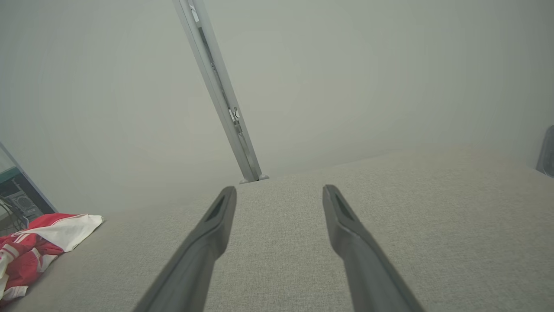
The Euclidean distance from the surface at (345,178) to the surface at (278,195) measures 5.1 inches.
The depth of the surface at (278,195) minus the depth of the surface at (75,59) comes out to -9.6 inches.
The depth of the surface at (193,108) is 27.5 inches.
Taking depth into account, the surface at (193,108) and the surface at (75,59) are 15.8 inches apart.
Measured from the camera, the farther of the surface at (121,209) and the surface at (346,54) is the surface at (121,209).
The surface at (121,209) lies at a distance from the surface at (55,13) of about 28.9 inches.
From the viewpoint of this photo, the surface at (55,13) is 23.1 inches away.
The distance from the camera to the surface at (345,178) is 15.8 inches.
